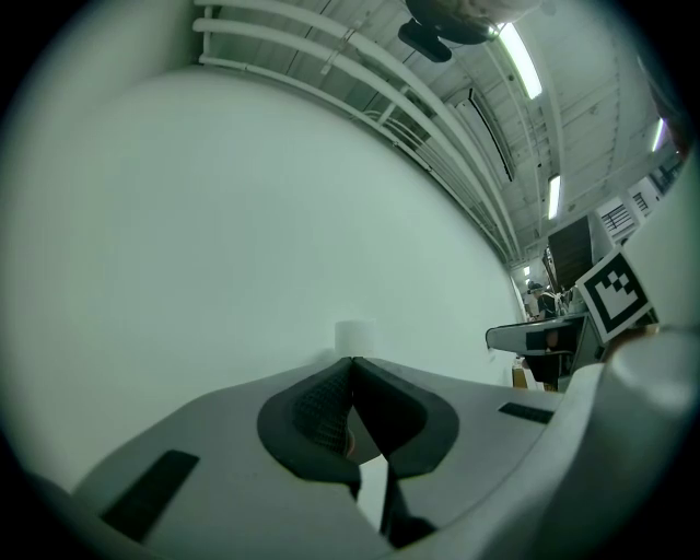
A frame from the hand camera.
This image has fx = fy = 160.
What's the distance between the spot at (299, 185) and the spot at (345, 246)? In cm, please. Answer: 21.8
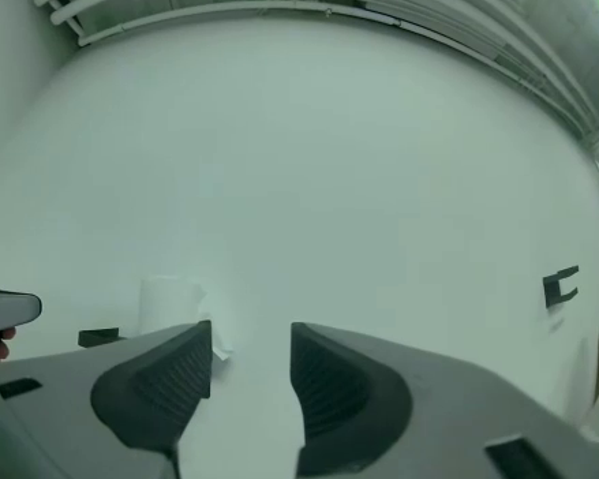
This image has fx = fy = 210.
What's the distance between the spot at (280, 326) and the spot at (90, 134)? In cm, please. Answer: 74.7
